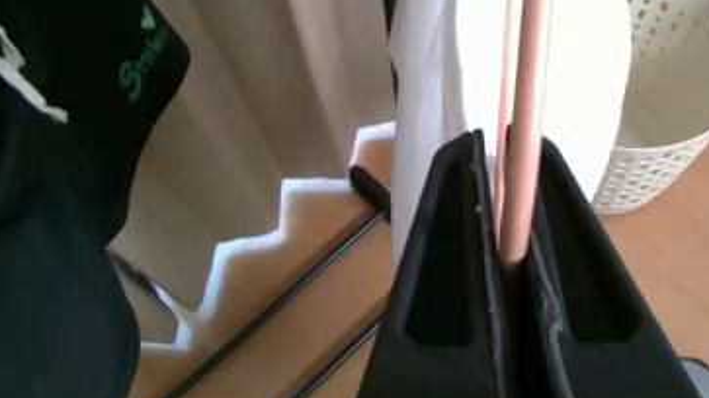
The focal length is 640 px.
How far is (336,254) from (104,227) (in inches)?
27.48

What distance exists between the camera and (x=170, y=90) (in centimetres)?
73.1

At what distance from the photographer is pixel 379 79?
1.235 m

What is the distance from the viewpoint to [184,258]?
45.94 inches

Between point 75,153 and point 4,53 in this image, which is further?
point 75,153

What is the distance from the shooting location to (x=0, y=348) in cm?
49.7

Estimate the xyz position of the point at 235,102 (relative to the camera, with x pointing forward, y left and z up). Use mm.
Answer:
(1054, 187, 156)

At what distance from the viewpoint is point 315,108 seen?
111.6cm

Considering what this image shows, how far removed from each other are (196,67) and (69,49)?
31.8 centimetres

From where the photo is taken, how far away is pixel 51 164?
547 mm

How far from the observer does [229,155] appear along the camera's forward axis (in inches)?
41.08

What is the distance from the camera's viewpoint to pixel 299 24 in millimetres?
929

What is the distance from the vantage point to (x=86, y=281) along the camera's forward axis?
23.19 inches

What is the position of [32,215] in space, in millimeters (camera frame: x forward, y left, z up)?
(526, 244, -12)

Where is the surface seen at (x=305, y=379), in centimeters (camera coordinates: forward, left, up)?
(122.5, 8.7, -33.8)

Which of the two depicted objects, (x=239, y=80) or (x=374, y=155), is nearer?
(x=239, y=80)

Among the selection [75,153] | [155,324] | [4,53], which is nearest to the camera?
[4,53]

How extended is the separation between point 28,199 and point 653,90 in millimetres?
1248

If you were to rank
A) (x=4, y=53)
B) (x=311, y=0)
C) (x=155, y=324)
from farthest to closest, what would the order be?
(x=155, y=324)
(x=311, y=0)
(x=4, y=53)

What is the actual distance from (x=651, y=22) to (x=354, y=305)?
0.840 meters

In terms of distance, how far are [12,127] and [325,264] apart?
0.887m

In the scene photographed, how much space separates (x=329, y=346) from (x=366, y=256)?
0.195 meters

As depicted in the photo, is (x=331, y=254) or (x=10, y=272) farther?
(x=331, y=254)
